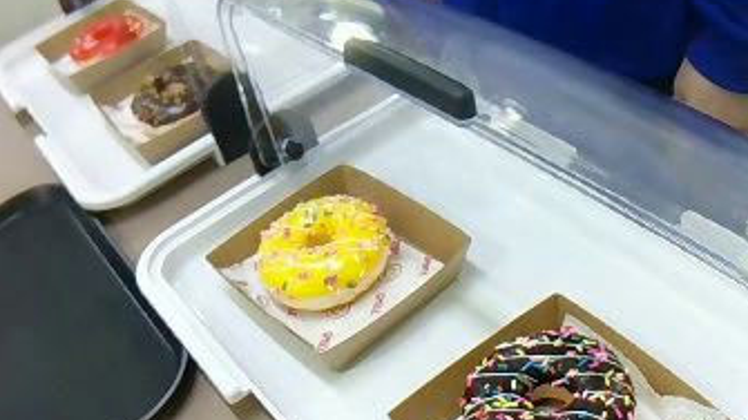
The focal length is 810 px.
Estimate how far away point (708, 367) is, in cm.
45.5
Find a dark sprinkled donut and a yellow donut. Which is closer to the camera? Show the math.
Dark sprinkled donut: at (548, 405), depth ≈ 42.2 cm
Yellow donut: at (324, 253), depth ≈ 54.1 cm
Comparison: 42.2 < 54.1
Answer: dark sprinkled donut
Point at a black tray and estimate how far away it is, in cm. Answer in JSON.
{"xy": [12, 356], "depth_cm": 58.7}
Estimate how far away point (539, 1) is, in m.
0.64
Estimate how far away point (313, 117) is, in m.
0.64
